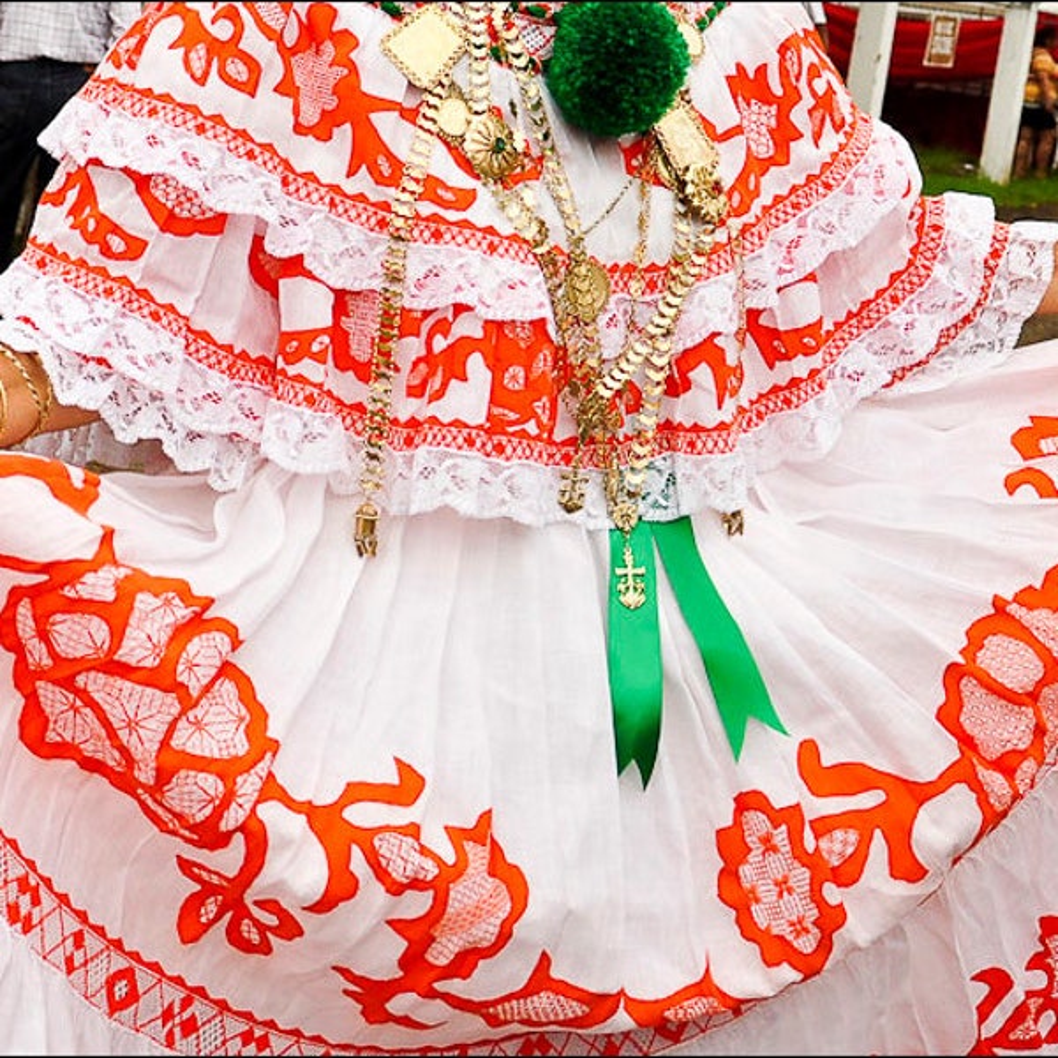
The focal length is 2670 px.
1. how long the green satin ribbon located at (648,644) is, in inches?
7.8 inches
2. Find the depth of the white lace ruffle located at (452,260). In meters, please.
2.063 meters
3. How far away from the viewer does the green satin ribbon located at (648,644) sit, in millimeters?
2129 millimeters
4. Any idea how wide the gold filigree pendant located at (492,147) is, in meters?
0.042 meters
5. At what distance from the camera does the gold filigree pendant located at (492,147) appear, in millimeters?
2073 millimeters
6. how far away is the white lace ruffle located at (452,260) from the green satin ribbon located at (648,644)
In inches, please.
13.5 inches
